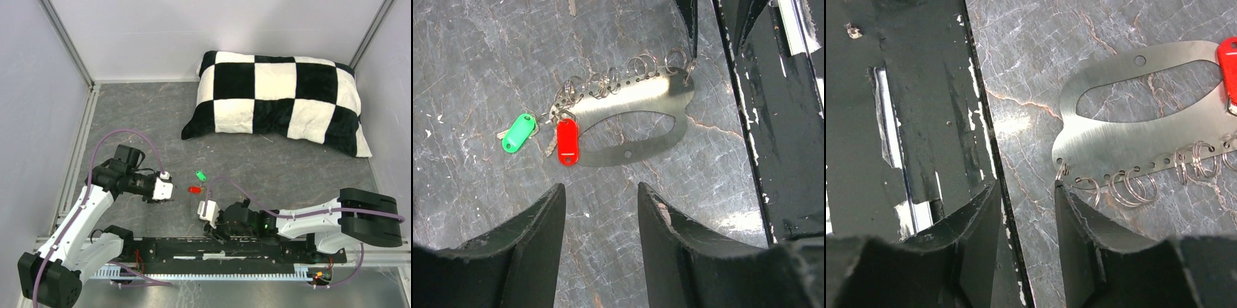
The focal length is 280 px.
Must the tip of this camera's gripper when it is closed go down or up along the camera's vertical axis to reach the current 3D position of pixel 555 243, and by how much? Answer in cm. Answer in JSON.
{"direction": "down", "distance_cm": 1.9}

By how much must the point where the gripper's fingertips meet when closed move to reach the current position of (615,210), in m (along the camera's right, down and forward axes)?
(0.006, 0.037, 0.127)

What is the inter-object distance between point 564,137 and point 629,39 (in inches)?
4.73

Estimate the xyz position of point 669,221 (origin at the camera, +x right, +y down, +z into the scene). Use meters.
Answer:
(0.017, 0.023, 0.097)

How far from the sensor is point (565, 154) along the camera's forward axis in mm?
286

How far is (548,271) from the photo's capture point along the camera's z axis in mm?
103

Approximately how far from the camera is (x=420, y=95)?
0.336 metres

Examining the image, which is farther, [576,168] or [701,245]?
[576,168]

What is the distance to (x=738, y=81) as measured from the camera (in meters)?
0.260

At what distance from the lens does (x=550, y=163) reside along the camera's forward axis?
0.293 meters

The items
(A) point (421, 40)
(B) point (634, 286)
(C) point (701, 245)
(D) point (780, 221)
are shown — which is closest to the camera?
(C) point (701, 245)

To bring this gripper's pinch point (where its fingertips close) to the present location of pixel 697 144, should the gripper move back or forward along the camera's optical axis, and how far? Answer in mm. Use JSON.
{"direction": "forward", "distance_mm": 115}

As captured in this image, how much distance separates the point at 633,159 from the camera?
27.5cm

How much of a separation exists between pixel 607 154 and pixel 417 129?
0.816ft

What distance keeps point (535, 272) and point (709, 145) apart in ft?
0.705

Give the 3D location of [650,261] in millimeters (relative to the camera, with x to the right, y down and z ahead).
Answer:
(12, 43, 111)

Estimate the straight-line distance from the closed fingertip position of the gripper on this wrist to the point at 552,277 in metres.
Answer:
0.053

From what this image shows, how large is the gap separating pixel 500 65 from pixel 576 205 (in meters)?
0.185

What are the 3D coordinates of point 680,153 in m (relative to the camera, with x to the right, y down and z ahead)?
(0.059, -0.001, 0.266)

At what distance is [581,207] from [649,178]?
0.075 m

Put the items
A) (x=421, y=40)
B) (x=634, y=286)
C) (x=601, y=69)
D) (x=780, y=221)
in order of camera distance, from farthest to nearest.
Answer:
(x=421, y=40), (x=601, y=69), (x=634, y=286), (x=780, y=221)

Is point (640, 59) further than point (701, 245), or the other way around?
point (640, 59)

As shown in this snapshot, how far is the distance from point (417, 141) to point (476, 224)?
0.133 m

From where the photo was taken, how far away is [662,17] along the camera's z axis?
279mm

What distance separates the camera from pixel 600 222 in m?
0.278

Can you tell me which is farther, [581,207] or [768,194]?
[581,207]

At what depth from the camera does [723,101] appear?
0.262 metres
